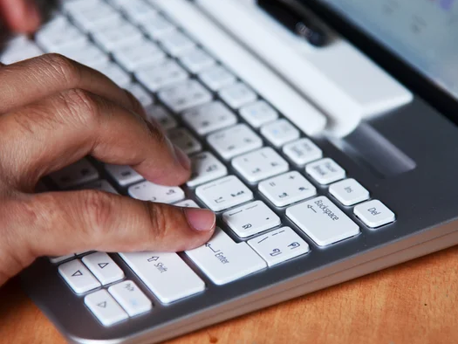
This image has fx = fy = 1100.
depth of the enter key seen at (x=226, y=258) - 31 cm.
the enter key seen at (x=226, y=258) len - 2 cm.
camera range to the arrow key seen at (x=105, y=307) - 29 cm.
3D dist the arrow key seen at (x=105, y=307) to the enter key seen at (x=226, y=258) - 4 cm.
